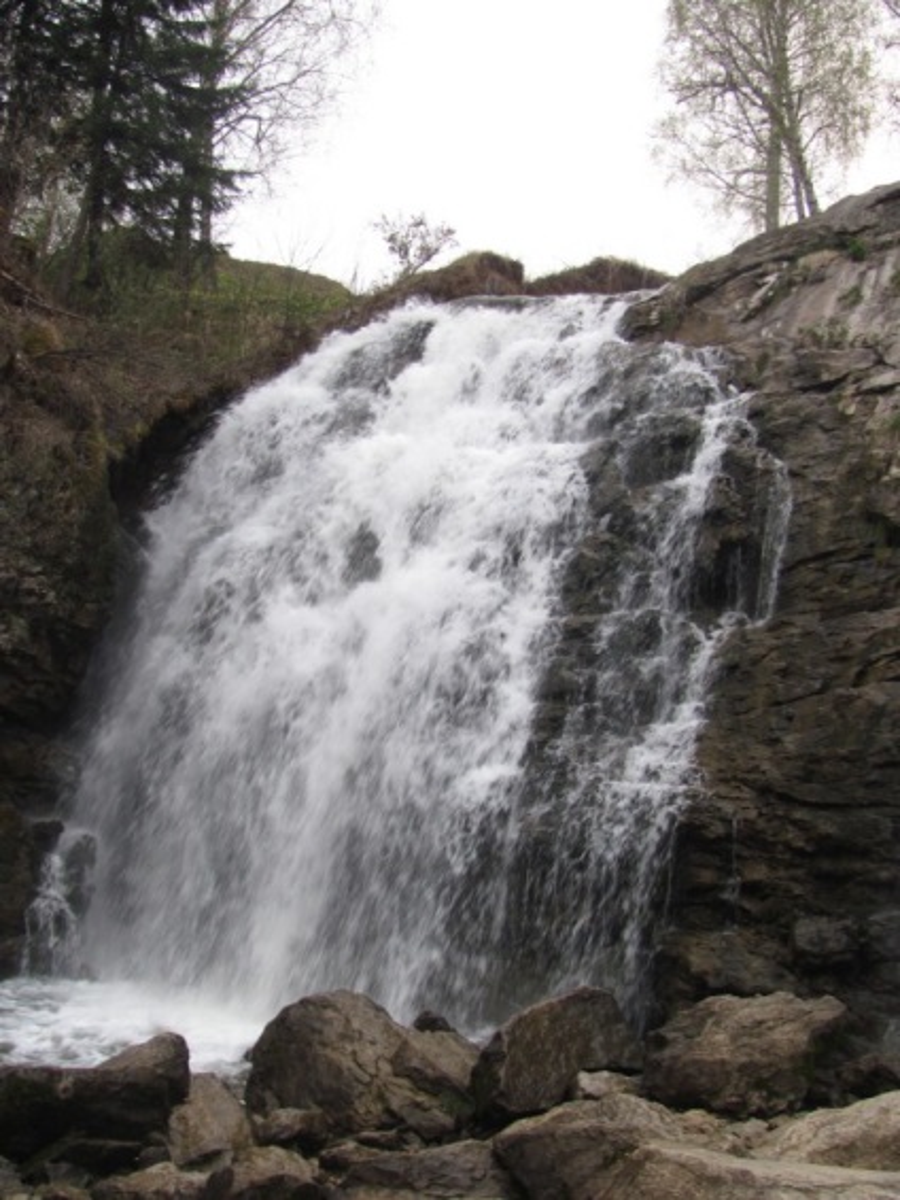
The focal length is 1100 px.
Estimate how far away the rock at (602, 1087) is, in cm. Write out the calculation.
Endpoints: (574, 1086), (640, 1083)
Real size ≈ 35.4 cm
Size in the image = √((640 - 574)² + (1086 - 1083)²) = 66 px
Depth = focal length × real size / size in the image = 1100 × 35.4 / 66 = 590.0 cm
